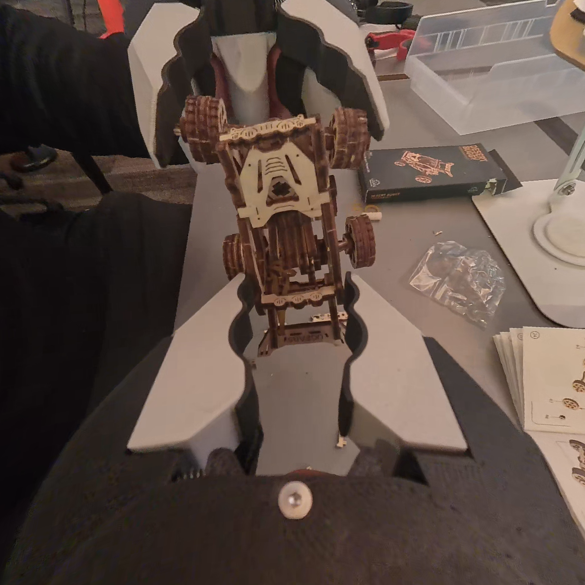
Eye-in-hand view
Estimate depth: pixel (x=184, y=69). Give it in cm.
12.4 centimetres
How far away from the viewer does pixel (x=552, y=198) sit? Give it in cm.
37.3 centimetres
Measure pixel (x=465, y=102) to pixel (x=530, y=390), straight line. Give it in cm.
43.3 centimetres
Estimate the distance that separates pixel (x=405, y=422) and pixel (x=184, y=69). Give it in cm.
15.4 centimetres
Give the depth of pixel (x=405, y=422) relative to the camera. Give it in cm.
6.5 centimetres
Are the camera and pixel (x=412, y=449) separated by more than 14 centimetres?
nope
